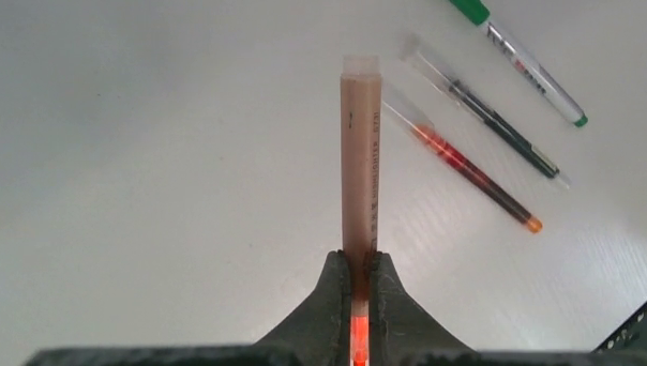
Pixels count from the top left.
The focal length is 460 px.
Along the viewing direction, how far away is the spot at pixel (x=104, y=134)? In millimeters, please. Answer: 231 mm from the camera.
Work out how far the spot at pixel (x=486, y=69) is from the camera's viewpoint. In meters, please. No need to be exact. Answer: Approximately 0.27 m.
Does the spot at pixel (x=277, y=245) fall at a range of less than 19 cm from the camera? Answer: no
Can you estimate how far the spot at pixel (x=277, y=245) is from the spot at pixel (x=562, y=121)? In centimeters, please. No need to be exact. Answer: I get 20 cm.
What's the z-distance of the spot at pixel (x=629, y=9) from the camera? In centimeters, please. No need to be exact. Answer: Close to 29 cm.
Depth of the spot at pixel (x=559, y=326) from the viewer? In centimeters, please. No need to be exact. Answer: Looks like 32 cm.
